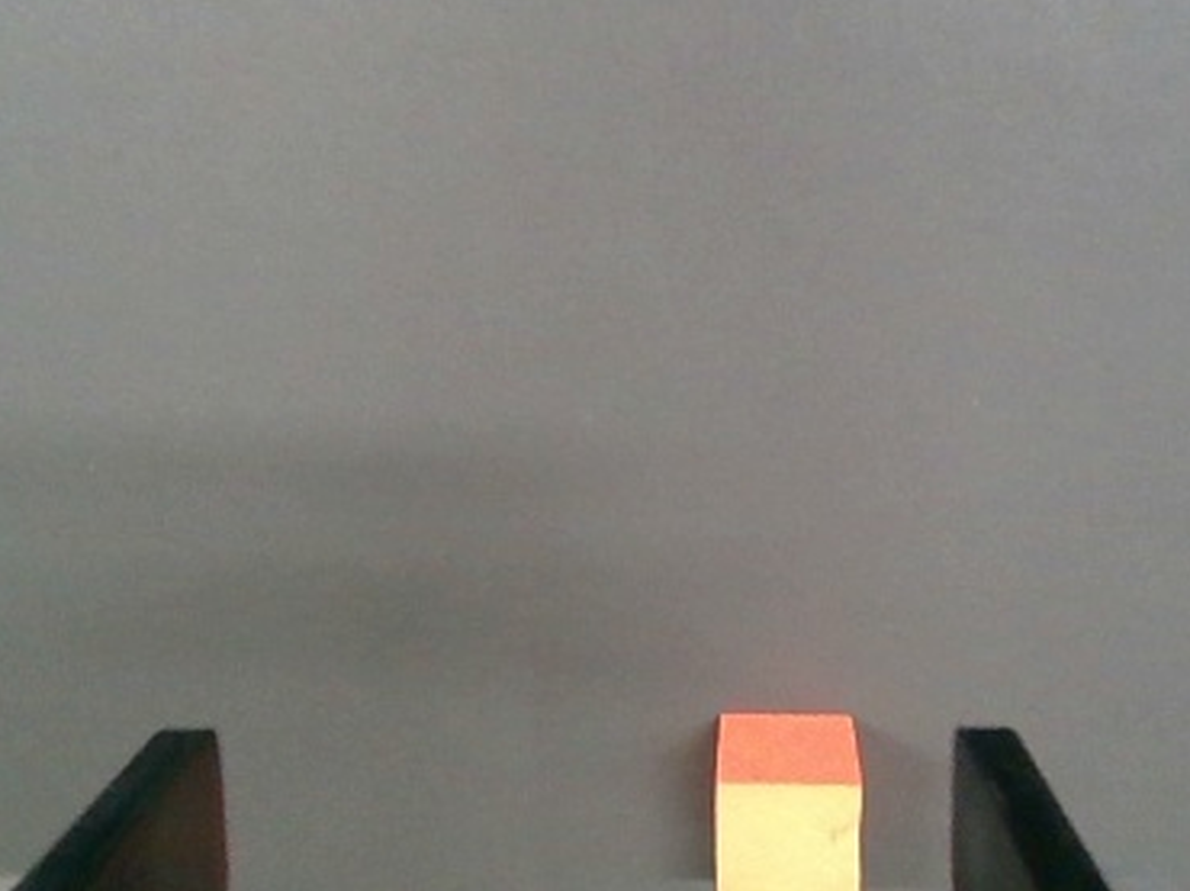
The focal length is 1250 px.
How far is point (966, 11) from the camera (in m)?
0.514
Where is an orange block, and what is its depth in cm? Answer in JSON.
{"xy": [789, 786], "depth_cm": 51.8}
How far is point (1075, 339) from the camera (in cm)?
53.4
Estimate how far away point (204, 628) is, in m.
0.590
